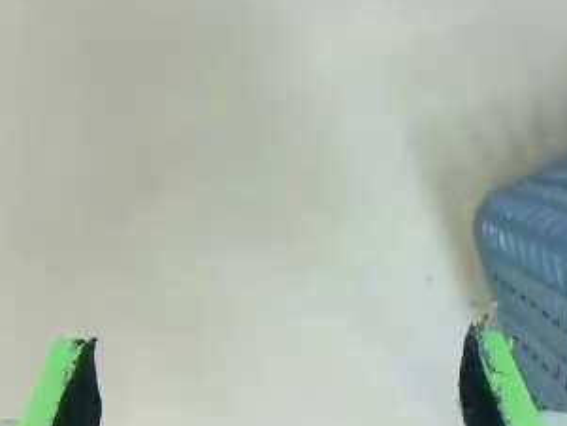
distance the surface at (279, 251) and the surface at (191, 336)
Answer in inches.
Roughly 2.3 inches.
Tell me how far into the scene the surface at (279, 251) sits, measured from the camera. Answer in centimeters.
I'd estimate 31.6 centimeters.
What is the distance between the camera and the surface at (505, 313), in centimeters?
About 30.9 centimeters from the camera.
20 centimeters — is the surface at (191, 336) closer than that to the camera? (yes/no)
no
